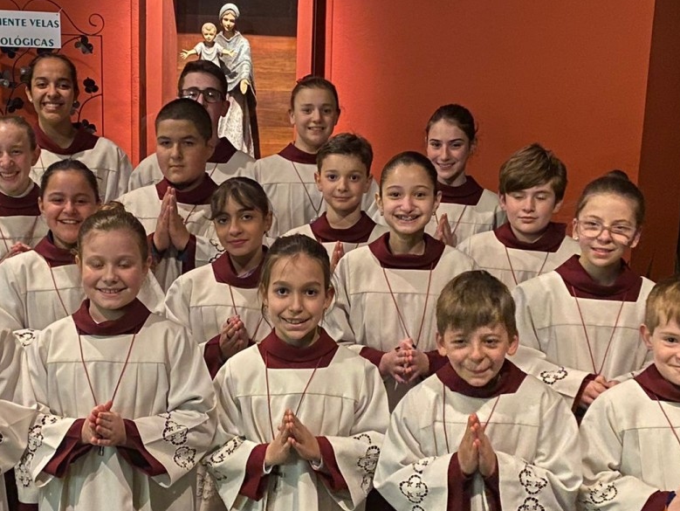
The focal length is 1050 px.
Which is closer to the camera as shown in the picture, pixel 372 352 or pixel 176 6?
pixel 372 352

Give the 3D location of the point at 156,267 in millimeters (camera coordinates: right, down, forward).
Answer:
(-763, 51, 4332)

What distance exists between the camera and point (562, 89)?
568 cm

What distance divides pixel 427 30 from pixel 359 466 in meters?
3.23

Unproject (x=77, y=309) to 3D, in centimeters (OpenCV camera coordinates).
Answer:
(-95, 20, 376)

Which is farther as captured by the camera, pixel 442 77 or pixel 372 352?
pixel 442 77

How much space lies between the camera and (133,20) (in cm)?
603

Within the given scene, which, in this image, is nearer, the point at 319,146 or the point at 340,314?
the point at 340,314

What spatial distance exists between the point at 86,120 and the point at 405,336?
3.06m

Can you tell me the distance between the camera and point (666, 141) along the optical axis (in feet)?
18.8

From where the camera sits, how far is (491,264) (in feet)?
14.0

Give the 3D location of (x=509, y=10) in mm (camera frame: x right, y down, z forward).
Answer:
(901, -1302, 5703)

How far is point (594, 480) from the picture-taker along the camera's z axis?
312cm

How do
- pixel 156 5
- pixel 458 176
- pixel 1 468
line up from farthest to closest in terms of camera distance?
pixel 156 5 > pixel 458 176 > pixel 1 468

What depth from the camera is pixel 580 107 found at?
5.67 m

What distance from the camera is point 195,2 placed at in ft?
19.3

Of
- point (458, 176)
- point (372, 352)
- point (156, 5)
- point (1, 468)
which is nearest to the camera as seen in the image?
point (1, 468)

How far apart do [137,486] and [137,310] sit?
1.81 feet

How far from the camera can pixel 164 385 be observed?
326 cm

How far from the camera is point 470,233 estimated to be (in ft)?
15.8

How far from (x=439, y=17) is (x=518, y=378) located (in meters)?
3.12

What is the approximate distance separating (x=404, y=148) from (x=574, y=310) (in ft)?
7.75

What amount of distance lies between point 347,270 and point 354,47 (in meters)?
2.32
